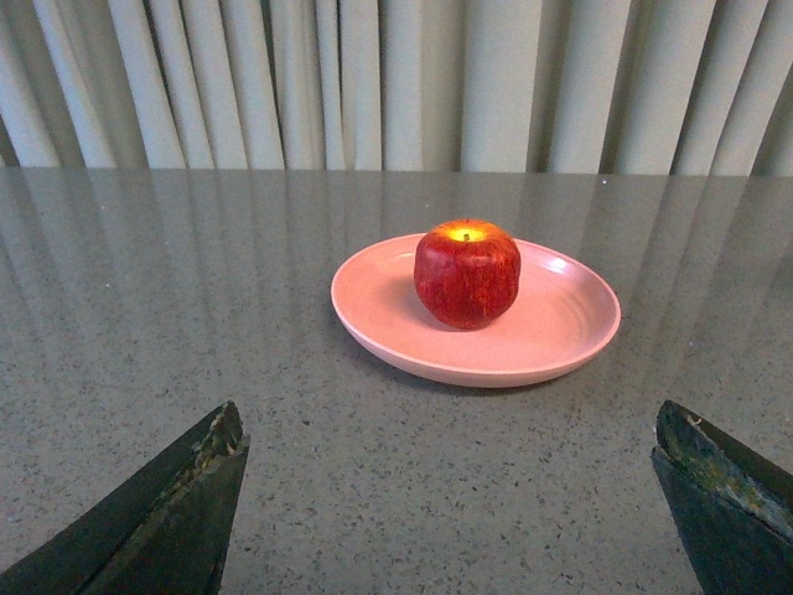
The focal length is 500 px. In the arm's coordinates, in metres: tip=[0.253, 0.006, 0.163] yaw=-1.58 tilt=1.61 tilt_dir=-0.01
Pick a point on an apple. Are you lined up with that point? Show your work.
Apple: at (467, 274)
Going straight down, the gripper lands: below the image
Error right in the image ≈ 0.036 m
Error up in the image ≈ 0.197 m
Image right, in the arm's axes = (cos(yaw), sin(yaw)) = (cos(-1.58), sin(-1.58)) = (-0.009, -1.000)
Image up, in the arm's axes = (-sin(yaw), cos(yaw)) = (1.000, -0.009)
Move = error right * image right + error up * image up = 0.036 * (-0.009, -1.000) + 0.197 * (1.000, -0.009) = (0.197, -0.038) m
Target = tip + move = (0.253, 0.006) + (0.197, -0.038) = (0.450, -0.032) m
Length of the move = sqrt(0.197^2 + (-0.038)^2) = 0.201 m
Lined up (within 0.02 m)? 0.201 >= 0.02, so no
